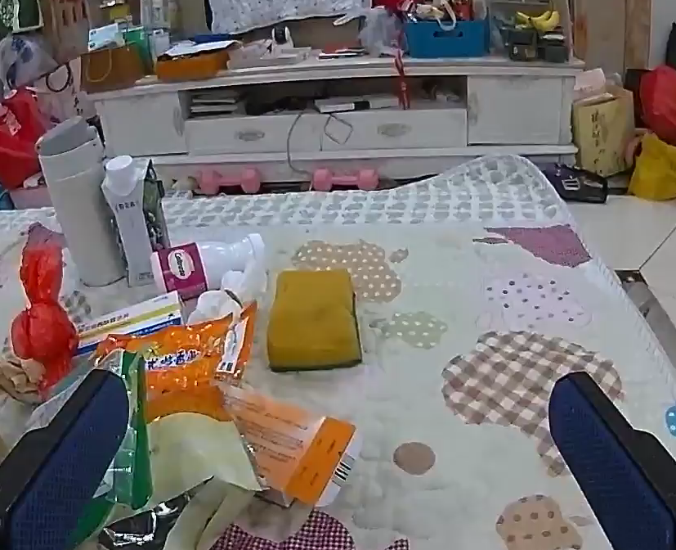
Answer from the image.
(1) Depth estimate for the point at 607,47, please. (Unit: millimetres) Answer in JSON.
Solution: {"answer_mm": 1747}
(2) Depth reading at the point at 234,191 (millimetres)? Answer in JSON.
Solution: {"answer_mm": 1901}
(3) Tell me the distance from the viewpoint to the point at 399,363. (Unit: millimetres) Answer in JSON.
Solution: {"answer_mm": 363}
